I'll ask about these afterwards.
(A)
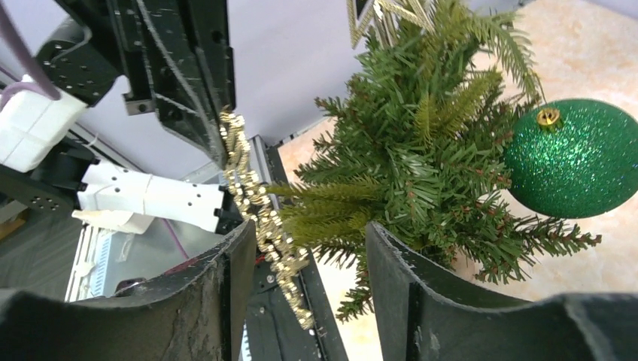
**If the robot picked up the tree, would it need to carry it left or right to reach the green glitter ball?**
Right.

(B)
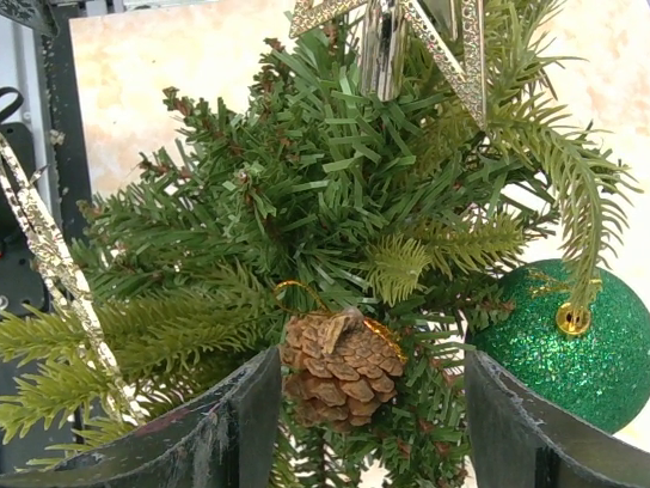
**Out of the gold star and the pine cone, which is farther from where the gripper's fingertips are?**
The gold star.

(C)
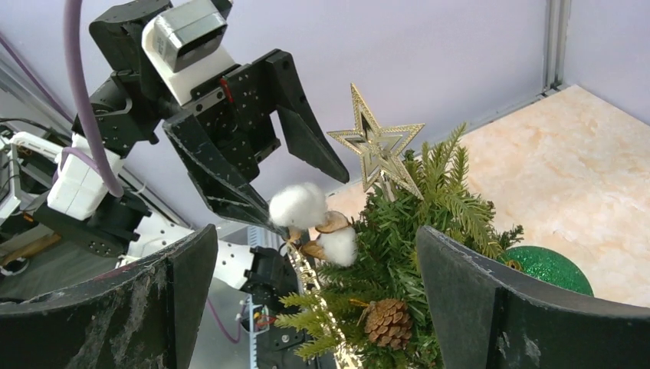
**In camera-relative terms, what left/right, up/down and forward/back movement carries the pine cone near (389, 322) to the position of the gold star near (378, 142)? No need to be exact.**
Left by 10 mm, up by 134 mm and back by 14 mm.

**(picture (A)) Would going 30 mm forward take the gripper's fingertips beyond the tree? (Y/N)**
N.

